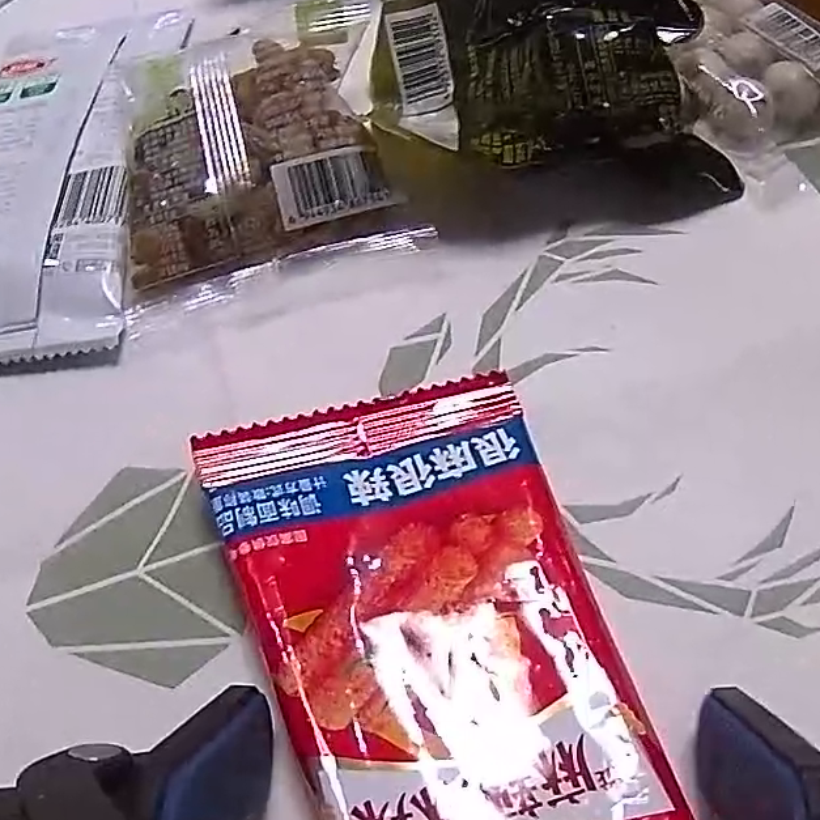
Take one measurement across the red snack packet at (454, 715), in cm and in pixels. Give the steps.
True size ~ 5.3 cm
Opposite edges: (304, 769), (618, 657)
Apparent size = sqrt((618 - 304)**2 + (769 - 657)**2) = 333 px
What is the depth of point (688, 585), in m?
0.175
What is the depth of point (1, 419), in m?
0.194
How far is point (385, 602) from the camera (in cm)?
16.1
